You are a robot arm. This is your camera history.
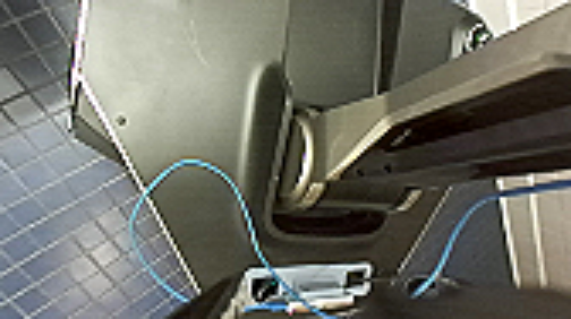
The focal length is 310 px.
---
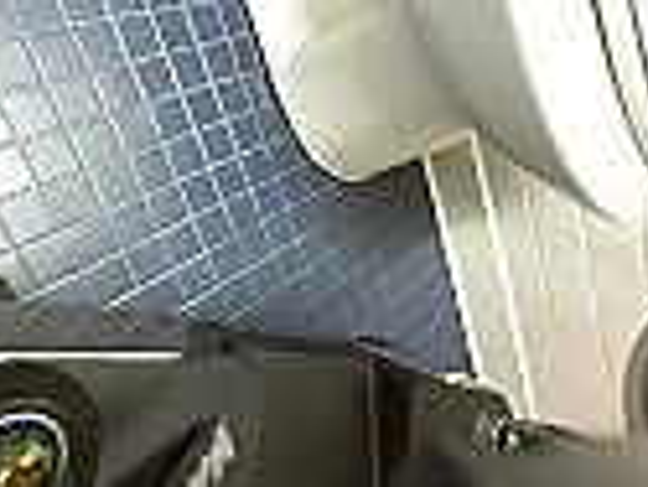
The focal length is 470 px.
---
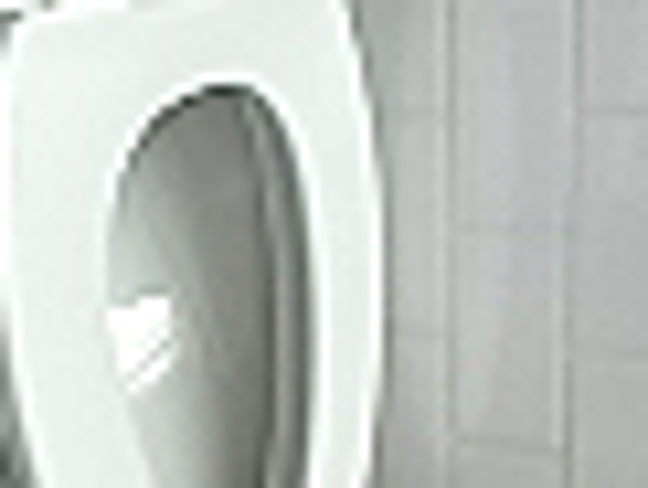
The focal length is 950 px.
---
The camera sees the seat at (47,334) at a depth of 0.36 m.
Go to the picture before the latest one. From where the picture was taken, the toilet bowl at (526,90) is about 0.42 m away.
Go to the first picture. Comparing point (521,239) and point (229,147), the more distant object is point (521,239).
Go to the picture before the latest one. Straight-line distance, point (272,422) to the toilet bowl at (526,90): 0.36 m.
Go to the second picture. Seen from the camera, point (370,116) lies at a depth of 0.64 m.
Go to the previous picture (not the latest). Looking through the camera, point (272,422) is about 0.40 m away.
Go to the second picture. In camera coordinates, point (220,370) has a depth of 0.33 m.
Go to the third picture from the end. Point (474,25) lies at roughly 0.52 m from the camera.
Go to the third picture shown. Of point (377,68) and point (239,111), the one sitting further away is point (377,68).
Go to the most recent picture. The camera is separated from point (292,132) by 0.52 m.
